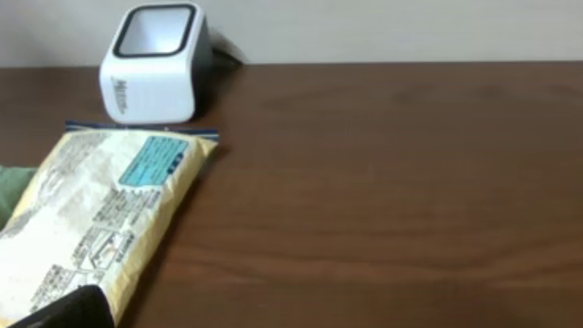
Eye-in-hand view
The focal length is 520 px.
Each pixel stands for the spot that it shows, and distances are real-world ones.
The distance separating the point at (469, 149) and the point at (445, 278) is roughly 149 millimetres.
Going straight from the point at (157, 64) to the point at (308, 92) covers 152 millimetres.
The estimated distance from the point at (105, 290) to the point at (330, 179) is 179 millimetres.
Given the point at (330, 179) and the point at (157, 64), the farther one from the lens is the point at (157, 64).
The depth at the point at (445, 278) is 313 millimetres.
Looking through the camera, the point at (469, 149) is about 423 millimetres away.
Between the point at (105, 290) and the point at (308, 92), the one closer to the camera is the point at (105, 290).
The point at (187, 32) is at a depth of 519 millimetres.
